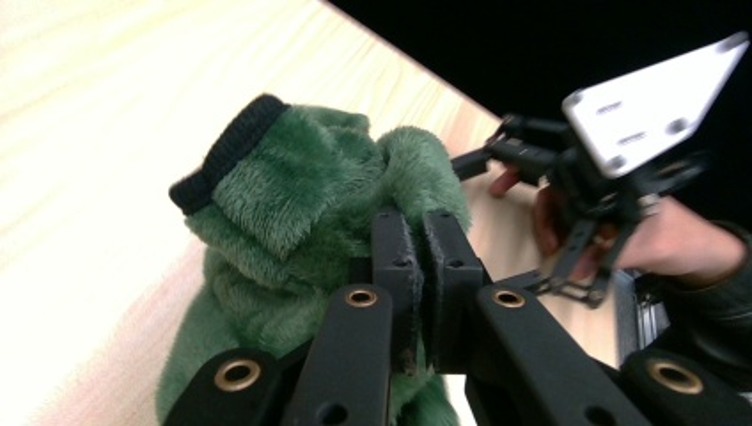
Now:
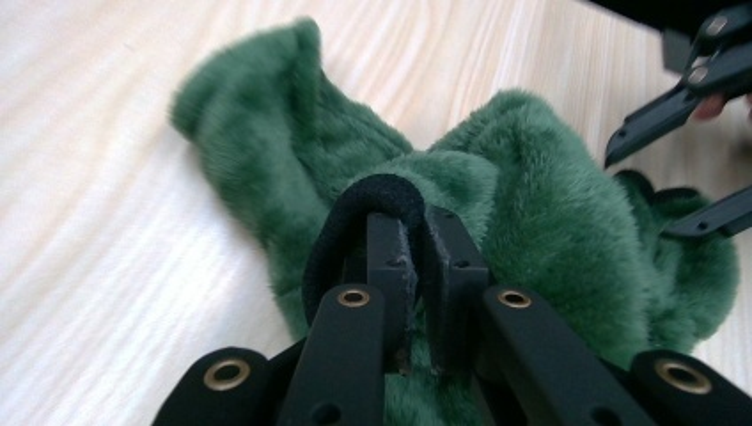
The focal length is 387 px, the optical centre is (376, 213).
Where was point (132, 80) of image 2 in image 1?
[128, 102]
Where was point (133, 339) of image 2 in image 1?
[97, 298]
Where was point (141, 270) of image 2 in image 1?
[112, 247]
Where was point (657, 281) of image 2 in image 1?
hidden
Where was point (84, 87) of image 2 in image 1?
[87, 99]
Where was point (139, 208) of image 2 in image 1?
[118, 199]
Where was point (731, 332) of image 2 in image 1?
hidden
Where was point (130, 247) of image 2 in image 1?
[106, 228]
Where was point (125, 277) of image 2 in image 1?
[97, 250]
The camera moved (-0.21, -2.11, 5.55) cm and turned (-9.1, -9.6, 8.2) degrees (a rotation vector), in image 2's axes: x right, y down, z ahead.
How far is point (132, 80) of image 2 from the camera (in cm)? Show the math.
In image 1: (128, 102)
Lens distortion: small
Corrected for the turn = (128, 102) rotated by (9.1, 9.6, -8.2) degrees = (185, 77)
Disparity in x = 185 - 132 = 53 px
Pixels from centre = 185 - 376 = -191 px
Depth = (focal length × move right - pixels from centre × move ahead) / disparity = (387 × (-0.21) - (-191) × 5.55) / 53 = (-81.27 - (-1060.05)) / 53 = 978.78 / 53 = 18.5 cm
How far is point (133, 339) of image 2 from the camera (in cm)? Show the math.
In image 1: (97, 298)
Lens distortion: small
Corrected for the turn = (97, 298) rotated by (9.1, 9.6, -8.2) degrees = (200, 260)
Disparity in y = 260 - 339 = -79 px
Pixels from centre = 260 - 213 = 47 px
Depth = (focal length × move down - pixels from centre × move ahead) / disparity = (387 × (-2.11) - 47 × 5.55) / (-79) = (-816.57 - 260.85) / (-79) = -1077.42 / (-79) = 13.6 cm
